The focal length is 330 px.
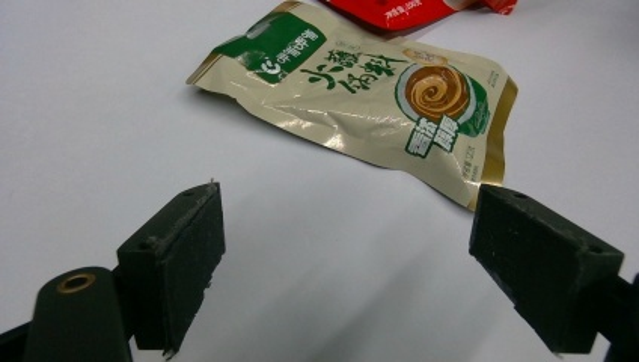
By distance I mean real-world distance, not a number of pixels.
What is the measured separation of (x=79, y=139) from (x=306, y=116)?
0.121 m

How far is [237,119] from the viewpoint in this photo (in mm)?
185

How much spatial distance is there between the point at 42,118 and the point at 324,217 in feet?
0.541

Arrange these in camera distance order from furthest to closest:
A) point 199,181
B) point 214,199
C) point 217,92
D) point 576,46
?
point 576,46 → point 217,92 → point 199,181 → point 214,199

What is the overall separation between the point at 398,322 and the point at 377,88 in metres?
0.124

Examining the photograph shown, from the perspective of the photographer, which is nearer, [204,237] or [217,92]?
[204,237]

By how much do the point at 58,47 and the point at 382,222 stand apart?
237 millimetres

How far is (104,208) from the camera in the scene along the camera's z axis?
0.149 m

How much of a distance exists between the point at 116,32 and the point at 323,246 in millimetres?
213

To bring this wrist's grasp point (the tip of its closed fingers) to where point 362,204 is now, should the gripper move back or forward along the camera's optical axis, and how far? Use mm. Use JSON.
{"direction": "forward", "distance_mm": 45}

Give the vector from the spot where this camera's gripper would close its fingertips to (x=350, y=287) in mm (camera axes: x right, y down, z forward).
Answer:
(3, 36, 22)

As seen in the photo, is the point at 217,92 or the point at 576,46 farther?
the point at 576,46

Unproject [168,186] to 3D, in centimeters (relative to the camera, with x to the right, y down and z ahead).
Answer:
(-7.3, 0.2, 15.8)

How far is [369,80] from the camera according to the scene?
0.194 metres

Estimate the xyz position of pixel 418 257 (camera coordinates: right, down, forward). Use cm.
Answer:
(4.4, 3.4, 14.5)

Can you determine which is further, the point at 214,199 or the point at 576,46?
the point at 576,46

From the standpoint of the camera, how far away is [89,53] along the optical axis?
8.39 inches

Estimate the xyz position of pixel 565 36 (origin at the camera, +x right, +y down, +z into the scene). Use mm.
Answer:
(196, -115, 258)

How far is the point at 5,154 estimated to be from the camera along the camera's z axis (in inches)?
6.42

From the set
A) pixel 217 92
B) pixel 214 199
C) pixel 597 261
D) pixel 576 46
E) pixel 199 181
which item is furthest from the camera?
pixel 576 46

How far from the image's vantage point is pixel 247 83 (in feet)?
0.617

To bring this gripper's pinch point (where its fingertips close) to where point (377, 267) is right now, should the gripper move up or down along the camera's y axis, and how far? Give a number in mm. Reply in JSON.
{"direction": "down", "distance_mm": 30}

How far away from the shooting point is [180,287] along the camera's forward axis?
67mm

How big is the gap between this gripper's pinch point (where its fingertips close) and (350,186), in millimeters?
51

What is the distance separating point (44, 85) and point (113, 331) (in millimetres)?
213

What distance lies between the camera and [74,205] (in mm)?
149

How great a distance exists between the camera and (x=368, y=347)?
0.404ft
